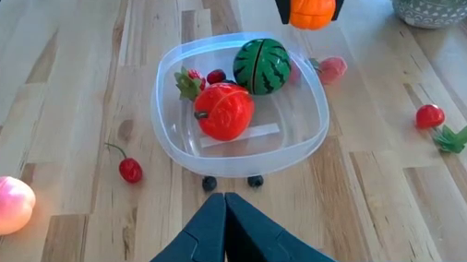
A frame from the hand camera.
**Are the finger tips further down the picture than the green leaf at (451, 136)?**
Yes.

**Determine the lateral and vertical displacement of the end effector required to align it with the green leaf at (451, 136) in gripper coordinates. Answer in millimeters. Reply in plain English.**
The in-plane displacement from the gripper axis to the green leaf at (451, 136) amounts to 253 millimetres to the right and 35 millimetres down.

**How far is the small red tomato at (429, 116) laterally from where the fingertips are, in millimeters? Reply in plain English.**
The left/right displacement of the small red tomato at (429, 116) relative to the tool tip is 234 millimetres to the right.

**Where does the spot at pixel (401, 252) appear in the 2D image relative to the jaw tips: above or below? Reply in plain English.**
The spot at pixel (401, 252) appears below the jaw tips in the 2D image.

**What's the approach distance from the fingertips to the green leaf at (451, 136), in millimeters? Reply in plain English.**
The approach depth from the fingertips to the green leaf at (451, 136) is about 202 millimetres.

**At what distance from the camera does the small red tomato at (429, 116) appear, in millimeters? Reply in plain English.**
Seen from the camera, the small red tomato at (429, 116) lies at a depth of 316 millimetres.

